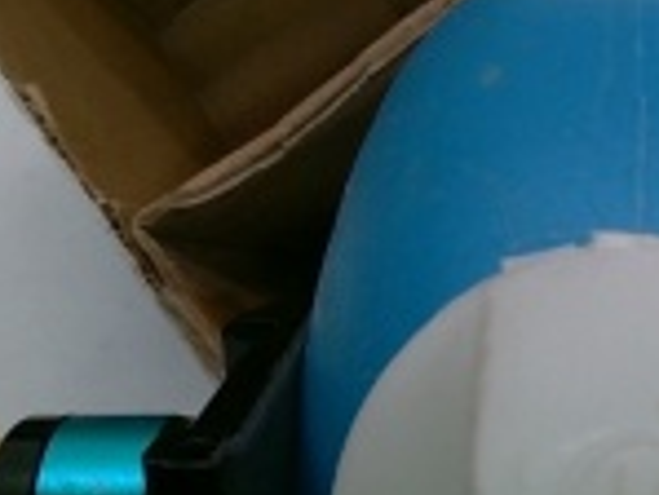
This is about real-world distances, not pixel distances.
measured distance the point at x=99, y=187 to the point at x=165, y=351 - 19 centimetres
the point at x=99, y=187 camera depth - 16 centimetres
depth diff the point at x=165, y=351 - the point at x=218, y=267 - 16 centimetres
